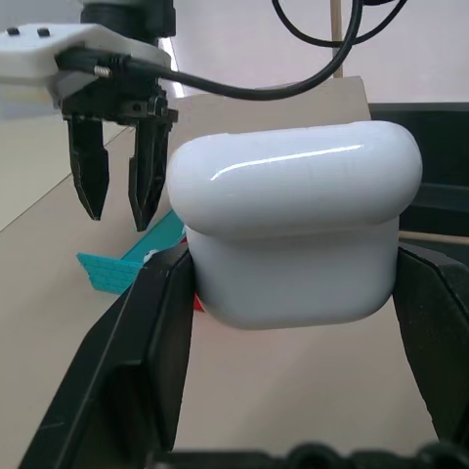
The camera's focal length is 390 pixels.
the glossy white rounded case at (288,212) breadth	1.8in.
